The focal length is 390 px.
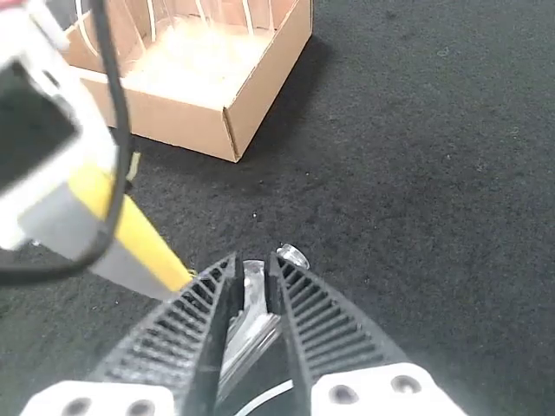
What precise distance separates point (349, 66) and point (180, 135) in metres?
0.137

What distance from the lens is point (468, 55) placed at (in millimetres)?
288

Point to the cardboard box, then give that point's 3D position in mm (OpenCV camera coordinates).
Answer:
(261, 96), at (-15, -73, 254)

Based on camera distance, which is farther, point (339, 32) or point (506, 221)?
point (339, 32)

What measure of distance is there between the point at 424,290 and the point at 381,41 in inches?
7.94

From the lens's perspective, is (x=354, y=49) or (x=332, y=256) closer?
(x=332, y=256)

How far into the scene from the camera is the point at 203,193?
0.248m

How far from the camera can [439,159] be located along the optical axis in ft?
0.800

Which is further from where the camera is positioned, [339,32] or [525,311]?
[339,32]

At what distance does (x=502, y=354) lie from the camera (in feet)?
0.605

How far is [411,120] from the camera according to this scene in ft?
0.860

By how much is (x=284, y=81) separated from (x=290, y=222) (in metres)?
0.119

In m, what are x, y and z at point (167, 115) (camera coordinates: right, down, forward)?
(-0.073, -0.058, 0.243)

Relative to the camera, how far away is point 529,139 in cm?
24.6

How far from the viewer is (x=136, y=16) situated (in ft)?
1.038

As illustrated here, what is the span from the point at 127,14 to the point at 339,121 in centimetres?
18.9

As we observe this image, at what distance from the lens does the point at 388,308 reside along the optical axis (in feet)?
0.656

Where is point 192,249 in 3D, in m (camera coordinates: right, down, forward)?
(-0.054, 0.024, 0.228)
